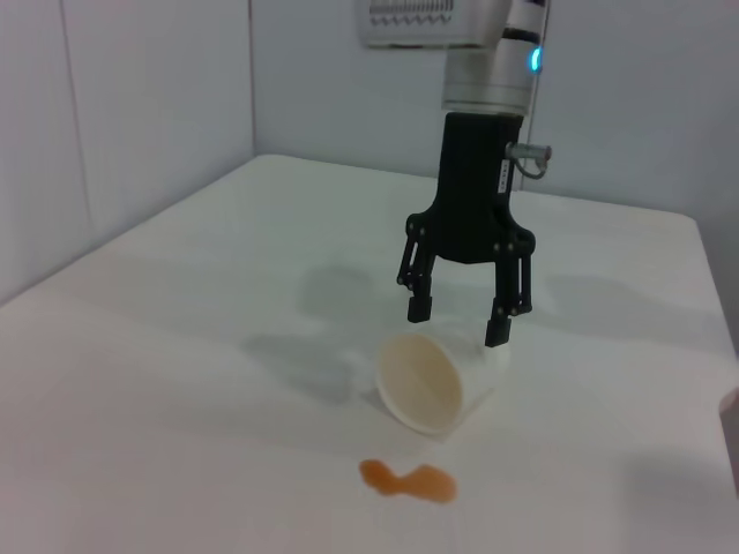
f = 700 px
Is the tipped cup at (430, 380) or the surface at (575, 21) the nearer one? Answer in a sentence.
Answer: Of the tipped cup at (430, 380) and the surface at (575, 21), the shallower in depth is the tipped cup at (430, 380).
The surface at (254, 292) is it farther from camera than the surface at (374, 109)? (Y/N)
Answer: N.
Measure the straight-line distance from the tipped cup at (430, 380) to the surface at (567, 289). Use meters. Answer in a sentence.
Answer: The segment joining the tipped cup at (430, 380) and the surface at (567, 289) has a length of 0.274 metres.
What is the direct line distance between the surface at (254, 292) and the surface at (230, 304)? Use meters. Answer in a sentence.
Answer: The surface at (254, 292) and the surface at (230, 304) are 0.031 metres apart.
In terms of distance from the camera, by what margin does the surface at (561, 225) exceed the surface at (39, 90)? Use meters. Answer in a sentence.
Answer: The surface at (561, 225) sits deeper in the scene than the surface at (39, 90), by 0.248 metres.
